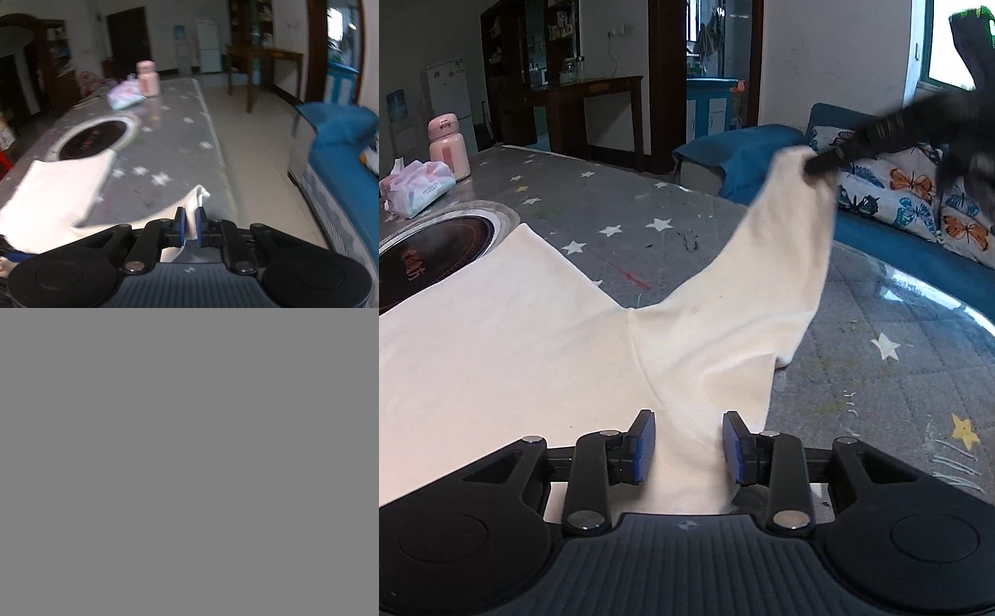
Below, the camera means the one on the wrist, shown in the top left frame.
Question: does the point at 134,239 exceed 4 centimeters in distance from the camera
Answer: Yes

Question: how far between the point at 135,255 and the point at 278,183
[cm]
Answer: 125.7 centimeters

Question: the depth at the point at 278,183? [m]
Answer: 1.143 meters

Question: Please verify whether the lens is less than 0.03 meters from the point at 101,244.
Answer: No

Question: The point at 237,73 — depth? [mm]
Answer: 3791 millimeters

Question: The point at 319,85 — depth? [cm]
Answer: 176.6 centimeters

